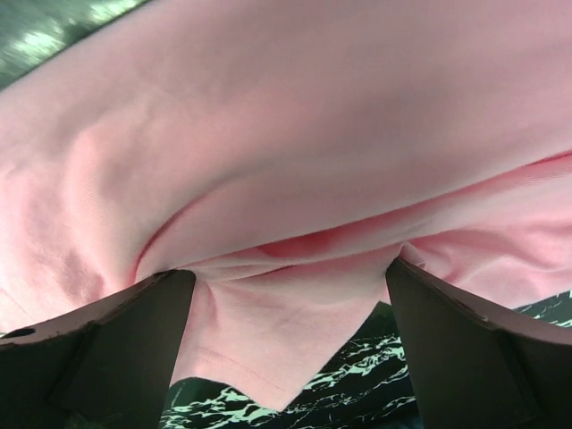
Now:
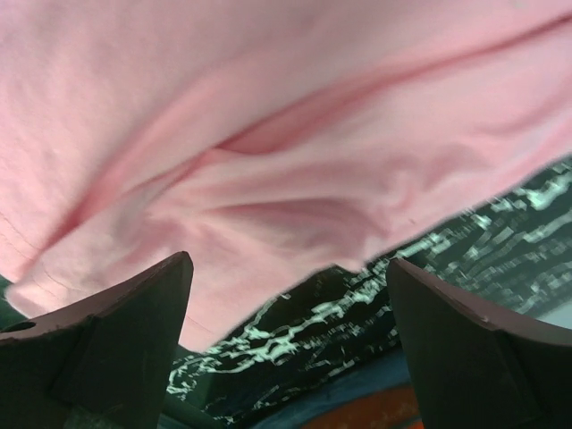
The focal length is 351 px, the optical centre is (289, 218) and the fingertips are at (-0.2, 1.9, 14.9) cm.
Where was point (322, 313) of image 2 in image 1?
[311, 382]
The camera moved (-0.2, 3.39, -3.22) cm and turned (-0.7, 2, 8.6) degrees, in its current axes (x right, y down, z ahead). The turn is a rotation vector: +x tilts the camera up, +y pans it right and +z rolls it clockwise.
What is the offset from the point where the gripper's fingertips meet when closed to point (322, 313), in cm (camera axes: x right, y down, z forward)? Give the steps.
Same point in image 1: (311, 382)
Lens distortion: small
Without the rotation = (311, 382) rotated by (0.7, -2, -8.6) degrees = (322, 372)
Parallax in y = 372 − 313 = 59 px
Pixels from centre = 372 − 218 = 154 px
Depth = (focal length × move down − pixels from centre × move ahead) ÷ parallax = (351 × 3.39 − 154 × (-3.22)) ÷ 59 = (1189.89 − (-495.88)) ÷ 59 = 1685.77 ÷ 59 = 28.6 cm
Right of the camera = (x − centre x) × depth ÷ focal length = (322 − 289) × 28.6 ÷ 351 = 2.7 cm
Down from the camera = (y − centre y) × depth ÷ focal length = (313 − 218) × 28.6 ÷ 351 = 7.7 cm
Offset = (right, down, depth) − fingertips = (2.7, 7.7, 28.6) − (-0.2, 1.9, 14.9) = (2.9, 5.8, 13.7) cm
Would the fingertips close on that exact spot? no
